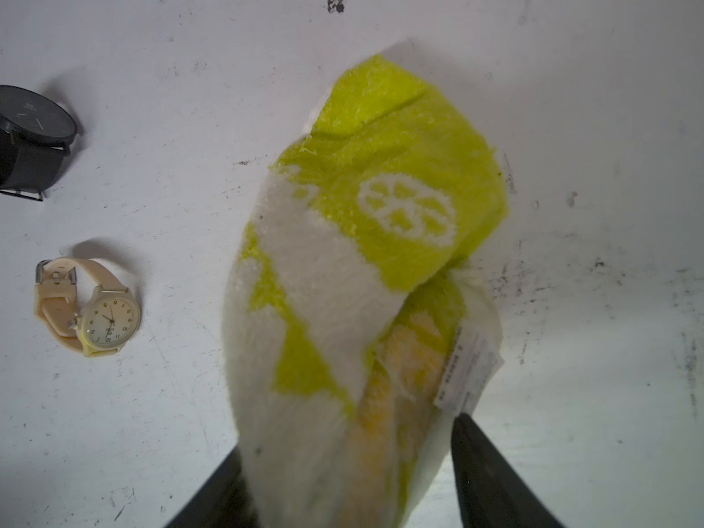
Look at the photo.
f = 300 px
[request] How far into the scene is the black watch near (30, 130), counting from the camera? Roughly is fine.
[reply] The depth is 179 mm.
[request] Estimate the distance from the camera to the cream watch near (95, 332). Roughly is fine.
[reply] Approximately 171 mm.
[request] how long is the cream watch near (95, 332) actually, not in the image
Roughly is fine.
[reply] Around 74 mm long.
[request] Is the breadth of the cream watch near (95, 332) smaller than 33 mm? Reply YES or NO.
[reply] NO
